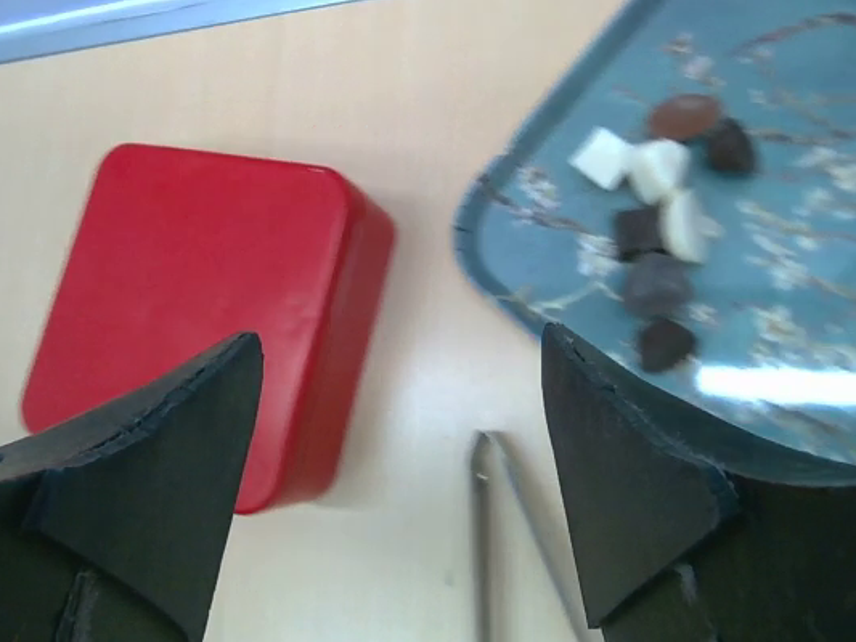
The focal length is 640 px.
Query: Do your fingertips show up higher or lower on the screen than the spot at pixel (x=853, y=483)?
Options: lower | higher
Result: higher
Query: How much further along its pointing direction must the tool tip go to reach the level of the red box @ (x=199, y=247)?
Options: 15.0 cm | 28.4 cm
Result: 15.0 cm
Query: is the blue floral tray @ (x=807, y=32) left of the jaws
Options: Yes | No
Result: No
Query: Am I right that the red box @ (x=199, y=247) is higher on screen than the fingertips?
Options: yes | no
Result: yes
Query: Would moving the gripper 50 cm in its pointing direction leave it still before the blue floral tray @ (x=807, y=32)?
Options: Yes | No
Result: No
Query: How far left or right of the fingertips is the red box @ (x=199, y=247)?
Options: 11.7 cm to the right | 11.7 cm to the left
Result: 11.7 cm to the left
